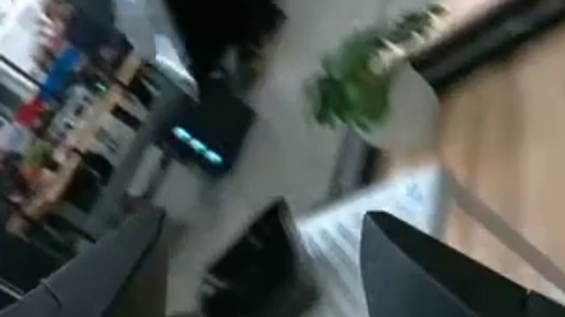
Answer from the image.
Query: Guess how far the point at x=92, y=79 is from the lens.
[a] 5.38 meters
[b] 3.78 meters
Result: b
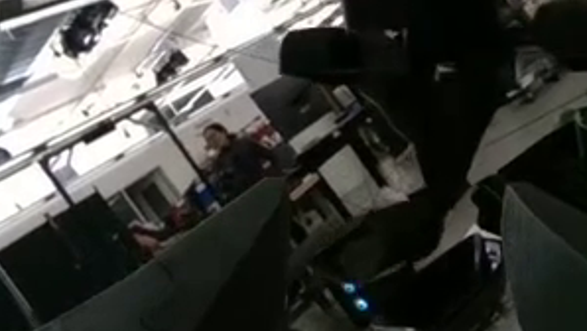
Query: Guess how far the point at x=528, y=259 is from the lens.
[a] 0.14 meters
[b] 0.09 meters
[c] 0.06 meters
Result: b
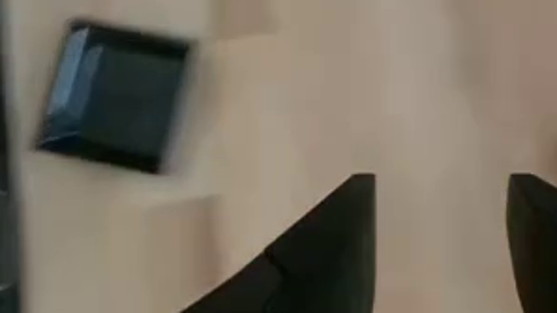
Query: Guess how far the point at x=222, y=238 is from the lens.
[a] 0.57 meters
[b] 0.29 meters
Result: b
